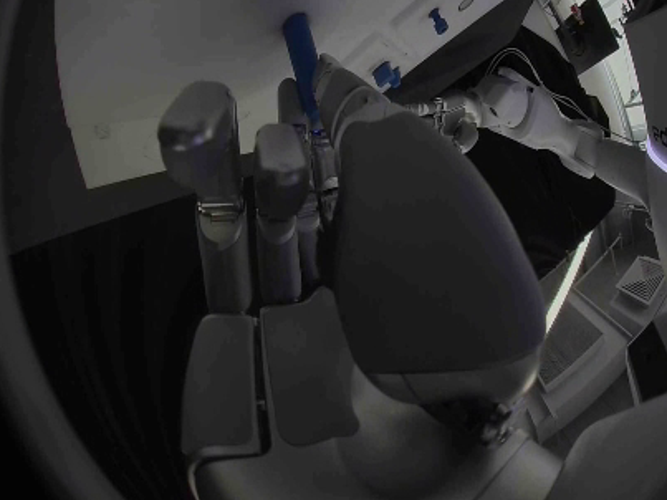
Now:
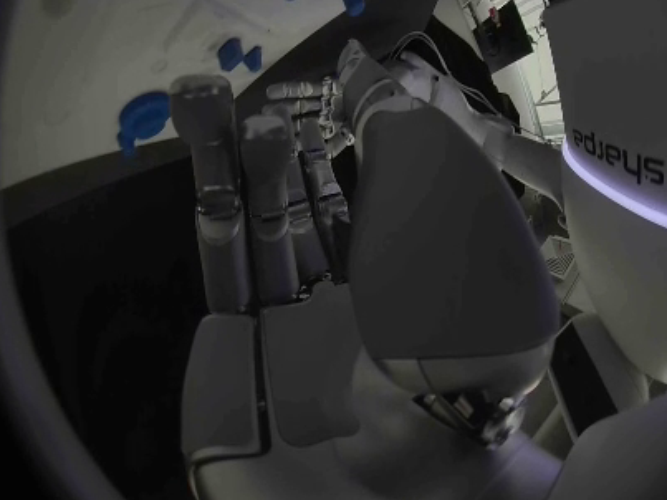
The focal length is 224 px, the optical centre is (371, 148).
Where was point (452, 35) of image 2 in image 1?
[539, 40]
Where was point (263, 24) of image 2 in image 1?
[405, 49]
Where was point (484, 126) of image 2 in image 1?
[575, 133]
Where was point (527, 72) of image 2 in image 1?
[614, 70]
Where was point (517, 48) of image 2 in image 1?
[602, 45]
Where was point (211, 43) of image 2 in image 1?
[371, 66]
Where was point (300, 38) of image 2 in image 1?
[424, 59]
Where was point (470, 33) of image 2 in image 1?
[553, 34]
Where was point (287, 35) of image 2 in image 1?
[417, 57]
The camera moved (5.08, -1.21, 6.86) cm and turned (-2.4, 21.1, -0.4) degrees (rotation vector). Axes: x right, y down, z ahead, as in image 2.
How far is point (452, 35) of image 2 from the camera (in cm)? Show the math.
In image 1: (539, 40)
Lens distortion: too large to triangulate
Depth by eye ≈ 136.1 cm
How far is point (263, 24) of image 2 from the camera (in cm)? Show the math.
In image 1: (405, 49)
Lens distortion: too large to triangulate
Depth by eye ≈ 18.8 cm
